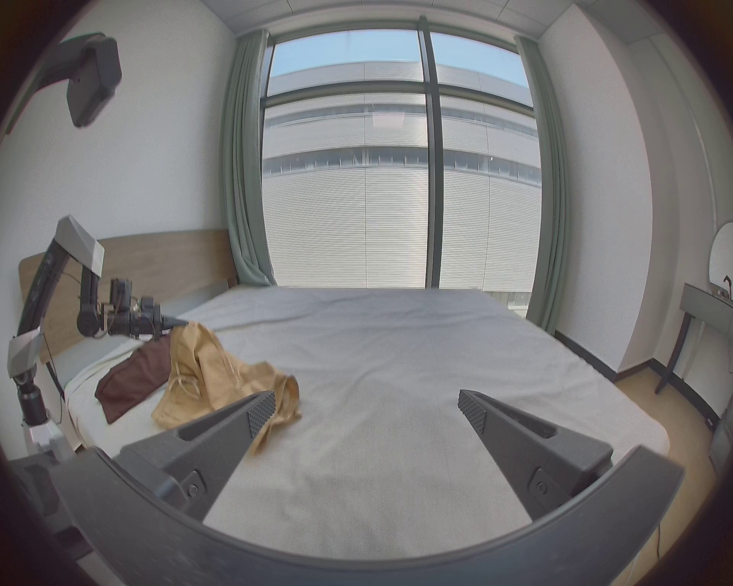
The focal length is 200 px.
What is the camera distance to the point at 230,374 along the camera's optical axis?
0.425 metres

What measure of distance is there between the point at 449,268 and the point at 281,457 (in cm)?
148.1

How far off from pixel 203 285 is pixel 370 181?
1436 mm

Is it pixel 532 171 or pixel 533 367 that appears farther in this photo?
pixel 532 171

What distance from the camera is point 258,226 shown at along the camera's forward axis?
4.436 ft

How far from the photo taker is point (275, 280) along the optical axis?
4.970 ft

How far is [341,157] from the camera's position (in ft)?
4.358

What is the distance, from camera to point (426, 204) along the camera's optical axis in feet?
4.682

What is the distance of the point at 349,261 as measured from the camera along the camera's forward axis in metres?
1.536

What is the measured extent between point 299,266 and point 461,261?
4.179 feet

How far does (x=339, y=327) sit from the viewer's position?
32.55 inches

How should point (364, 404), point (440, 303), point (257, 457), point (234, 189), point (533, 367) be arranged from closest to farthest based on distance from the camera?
1. point (257, 457)
2. point (364, 404)
3. point (533, 367)
4. point (440, 303)
5. point (234, 189)

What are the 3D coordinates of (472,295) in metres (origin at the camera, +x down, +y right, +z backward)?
(0.014, 0.735, -1.262)

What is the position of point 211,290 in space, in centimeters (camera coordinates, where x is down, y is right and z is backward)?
(-2.1, -116.0, -125.3)

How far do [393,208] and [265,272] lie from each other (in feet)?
3.665

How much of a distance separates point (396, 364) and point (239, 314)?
83.3cm

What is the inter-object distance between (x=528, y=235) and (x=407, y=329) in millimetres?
1415

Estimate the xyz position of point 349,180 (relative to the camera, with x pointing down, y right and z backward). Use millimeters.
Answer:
(-855, -126, -1377)

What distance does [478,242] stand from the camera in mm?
1368

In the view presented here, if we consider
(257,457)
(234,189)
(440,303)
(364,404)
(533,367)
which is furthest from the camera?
(234,189)

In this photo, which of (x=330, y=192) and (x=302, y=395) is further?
(x=330, y=192)

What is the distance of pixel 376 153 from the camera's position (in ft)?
4.334

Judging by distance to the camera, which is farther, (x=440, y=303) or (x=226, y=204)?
(x=226, y=204)
